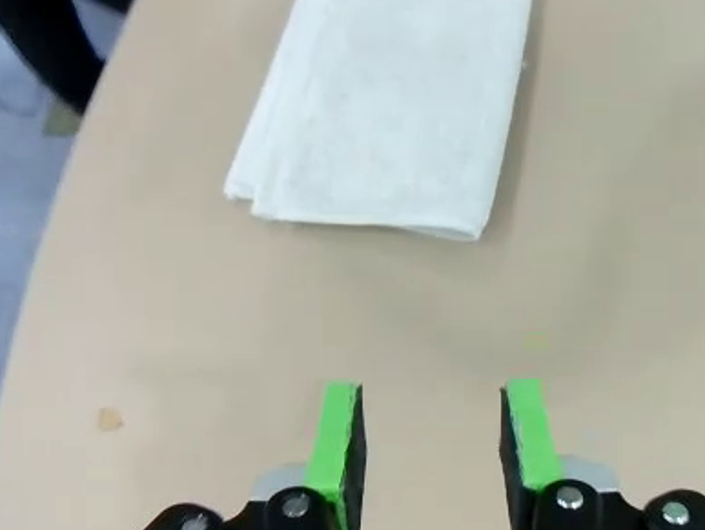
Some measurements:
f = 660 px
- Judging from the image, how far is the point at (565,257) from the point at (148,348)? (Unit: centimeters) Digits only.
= 27.2
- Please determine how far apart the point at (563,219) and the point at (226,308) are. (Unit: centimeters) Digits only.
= 21.8
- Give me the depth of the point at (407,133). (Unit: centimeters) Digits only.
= 42.1
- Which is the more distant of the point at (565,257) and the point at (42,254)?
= point at (42,254)
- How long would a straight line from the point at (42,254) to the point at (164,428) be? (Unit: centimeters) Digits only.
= 16.7
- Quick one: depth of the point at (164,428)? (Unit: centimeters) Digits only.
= 40.4
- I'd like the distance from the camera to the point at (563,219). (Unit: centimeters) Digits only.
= 38.8
